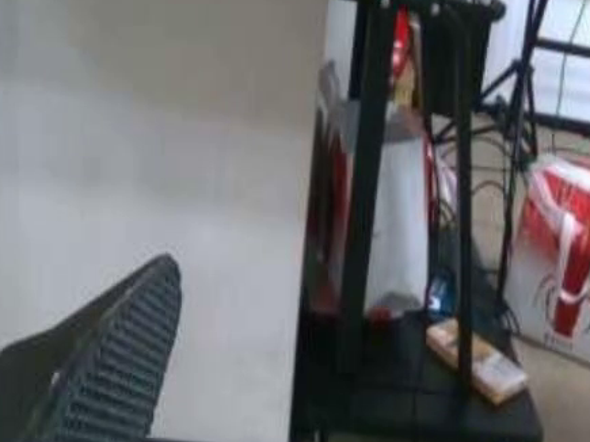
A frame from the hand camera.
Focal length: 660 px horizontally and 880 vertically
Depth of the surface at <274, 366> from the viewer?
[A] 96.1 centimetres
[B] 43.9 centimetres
A
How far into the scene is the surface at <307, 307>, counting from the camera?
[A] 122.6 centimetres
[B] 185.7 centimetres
A
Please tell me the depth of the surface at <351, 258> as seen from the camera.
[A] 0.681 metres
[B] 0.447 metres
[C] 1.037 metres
C
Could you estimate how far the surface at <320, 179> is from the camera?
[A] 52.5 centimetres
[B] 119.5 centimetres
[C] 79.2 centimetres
B
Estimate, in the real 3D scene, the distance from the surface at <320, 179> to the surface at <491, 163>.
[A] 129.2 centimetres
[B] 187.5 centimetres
A
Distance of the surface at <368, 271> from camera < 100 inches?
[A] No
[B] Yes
B
